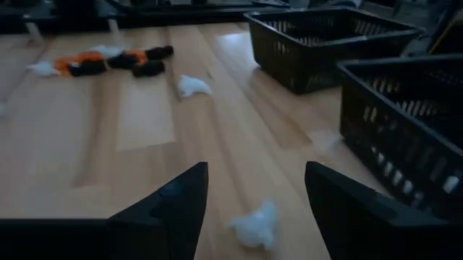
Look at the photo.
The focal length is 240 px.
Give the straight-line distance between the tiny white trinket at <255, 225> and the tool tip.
From the fingertips, the distance to the tiny white trinket at <255, 225> comes to 32 mm.
